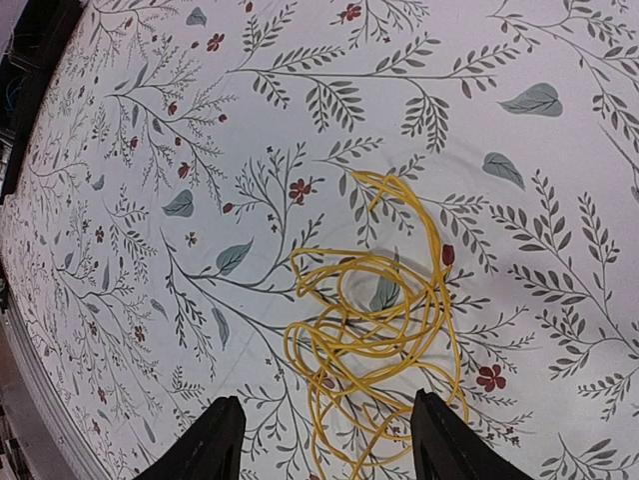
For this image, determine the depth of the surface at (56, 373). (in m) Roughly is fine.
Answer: Roughly 0.34 metres.
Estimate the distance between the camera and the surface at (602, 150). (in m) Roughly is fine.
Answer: 0.12 metres.
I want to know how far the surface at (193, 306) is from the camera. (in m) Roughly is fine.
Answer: About 0.22 metres.
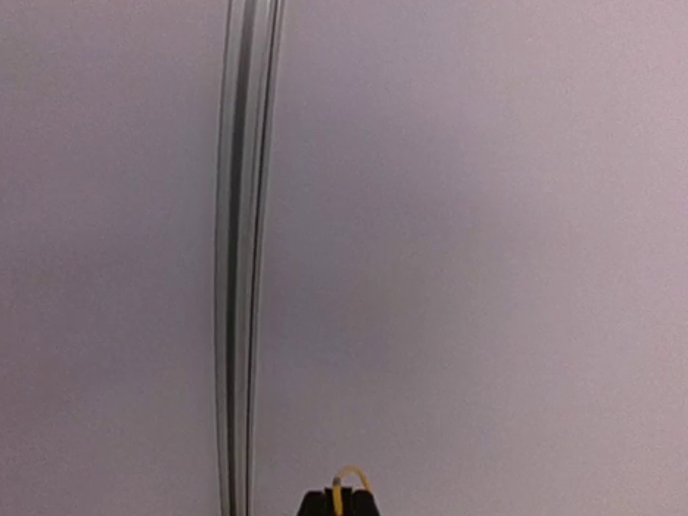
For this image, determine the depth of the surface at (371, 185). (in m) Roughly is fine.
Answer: Roughly 0.38 metres.
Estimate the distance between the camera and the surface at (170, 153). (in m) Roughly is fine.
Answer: 0.29 metres.
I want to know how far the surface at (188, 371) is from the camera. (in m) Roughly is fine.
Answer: About 0.39 metres.
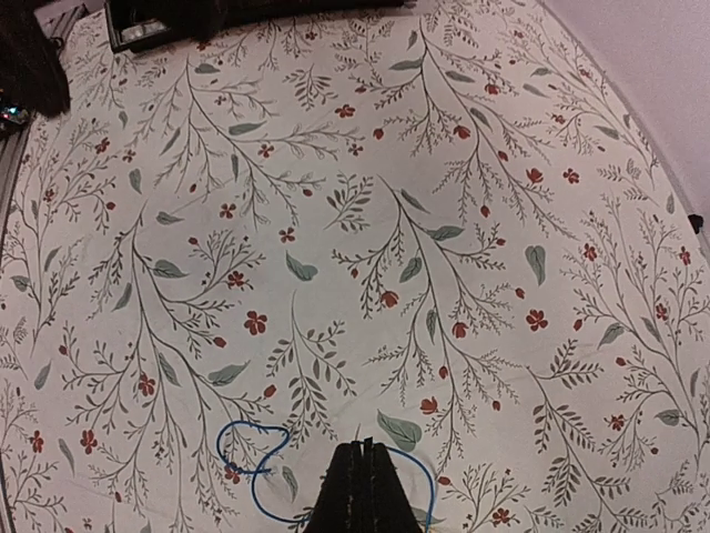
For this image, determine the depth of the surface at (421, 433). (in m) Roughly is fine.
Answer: Roughly 0.23 metres.
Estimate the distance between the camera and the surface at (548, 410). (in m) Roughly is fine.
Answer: 0.23 metres.
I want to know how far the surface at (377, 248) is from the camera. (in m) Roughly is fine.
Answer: About 0.27 metres.
